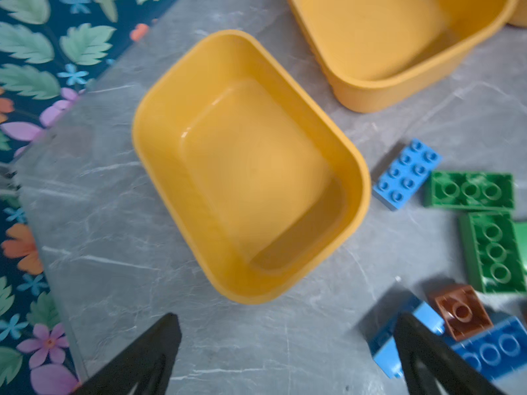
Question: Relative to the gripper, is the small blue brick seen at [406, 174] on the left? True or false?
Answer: false

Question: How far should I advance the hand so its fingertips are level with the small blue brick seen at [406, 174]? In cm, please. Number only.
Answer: 14

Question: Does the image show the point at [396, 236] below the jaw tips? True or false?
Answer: false

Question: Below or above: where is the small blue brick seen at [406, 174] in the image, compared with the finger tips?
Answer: above

